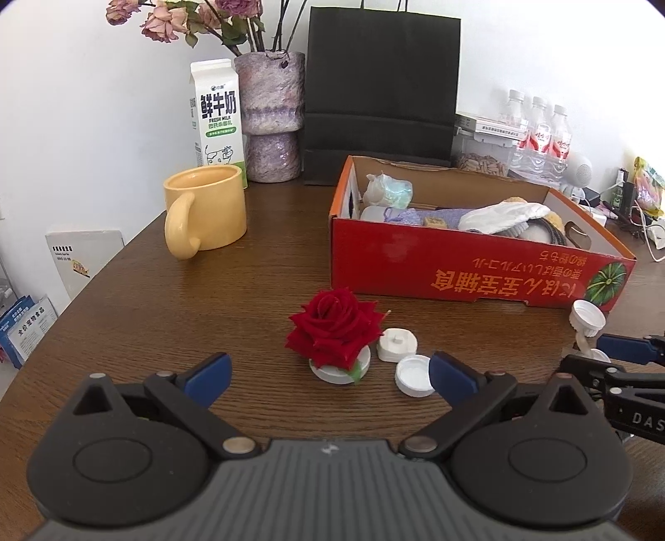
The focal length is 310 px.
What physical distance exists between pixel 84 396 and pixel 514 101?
0.73 meters

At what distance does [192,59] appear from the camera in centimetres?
49.6

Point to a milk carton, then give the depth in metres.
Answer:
(218, 121), 0.427 metres

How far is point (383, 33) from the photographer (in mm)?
387

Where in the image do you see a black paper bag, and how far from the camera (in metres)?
(380, 96), 0.446 metres

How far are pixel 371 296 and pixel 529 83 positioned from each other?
0.62 metres

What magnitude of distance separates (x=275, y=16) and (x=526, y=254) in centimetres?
60.0

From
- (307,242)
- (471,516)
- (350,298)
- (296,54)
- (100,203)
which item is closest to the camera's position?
(471,516)

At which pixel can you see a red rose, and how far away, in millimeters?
(335, 329), 180 millimeters

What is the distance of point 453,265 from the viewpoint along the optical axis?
24.0 cm

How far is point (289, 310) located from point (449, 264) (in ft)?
0.45

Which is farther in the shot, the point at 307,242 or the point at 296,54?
the point at 296,54

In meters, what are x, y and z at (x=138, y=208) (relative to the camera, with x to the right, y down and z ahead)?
(-0.512, -0.184, 0.699)

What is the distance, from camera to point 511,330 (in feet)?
0.76

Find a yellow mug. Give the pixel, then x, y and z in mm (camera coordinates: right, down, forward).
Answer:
[206,210], at (-132, -71, 307)

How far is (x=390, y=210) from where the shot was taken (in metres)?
0.29

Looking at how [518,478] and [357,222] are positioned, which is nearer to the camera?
[518,478]

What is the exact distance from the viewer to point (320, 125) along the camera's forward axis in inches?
18.91

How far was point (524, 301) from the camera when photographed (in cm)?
25.4

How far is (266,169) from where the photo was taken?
0.53 metres

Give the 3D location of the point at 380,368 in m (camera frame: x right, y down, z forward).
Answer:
(0.034, 0.062, 0.204)
